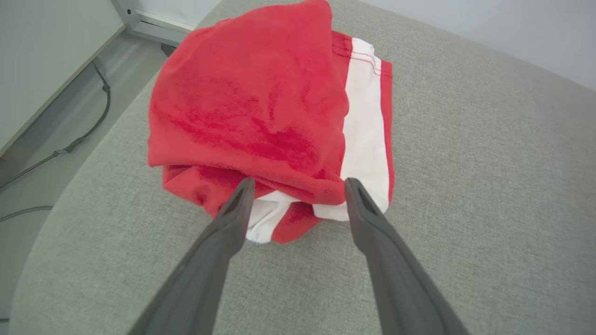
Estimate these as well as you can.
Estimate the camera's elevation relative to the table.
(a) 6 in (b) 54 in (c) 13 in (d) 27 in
(a)
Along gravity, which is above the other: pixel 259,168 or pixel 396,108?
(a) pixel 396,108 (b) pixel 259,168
(b)
